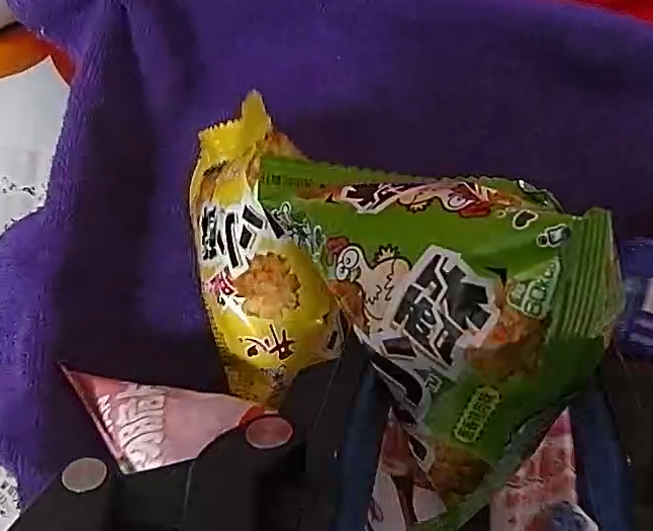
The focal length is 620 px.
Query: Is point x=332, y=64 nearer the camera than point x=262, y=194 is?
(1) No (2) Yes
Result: (1)
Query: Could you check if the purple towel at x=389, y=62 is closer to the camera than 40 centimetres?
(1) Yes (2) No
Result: (1)
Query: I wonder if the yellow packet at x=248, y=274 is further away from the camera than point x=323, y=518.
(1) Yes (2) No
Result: (1)
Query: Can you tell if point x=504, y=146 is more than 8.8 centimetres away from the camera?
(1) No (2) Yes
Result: (2)
